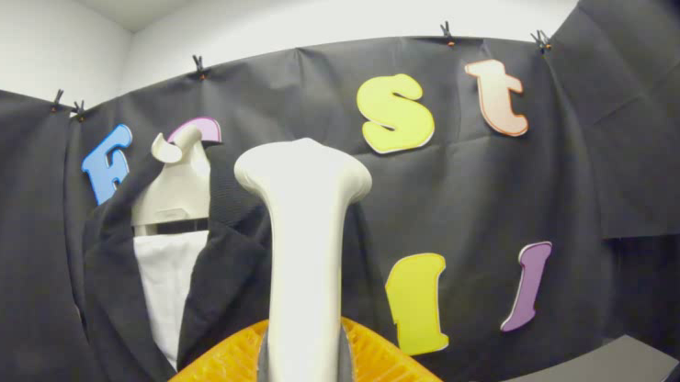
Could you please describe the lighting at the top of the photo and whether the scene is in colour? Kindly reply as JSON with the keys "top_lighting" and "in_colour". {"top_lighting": "bright", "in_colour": true}
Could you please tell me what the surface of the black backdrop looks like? The black backdrop is plain, with some creases and wrinkles.
Of the two, the surface at 326,126 and the point at 303,281, which one is farther back? surface at 326,126
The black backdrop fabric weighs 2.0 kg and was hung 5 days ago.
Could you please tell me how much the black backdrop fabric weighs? 2.0 kg
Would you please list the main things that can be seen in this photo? Colourful letters, black cloth, clips, dark jacket, white T-shaped object, orange object
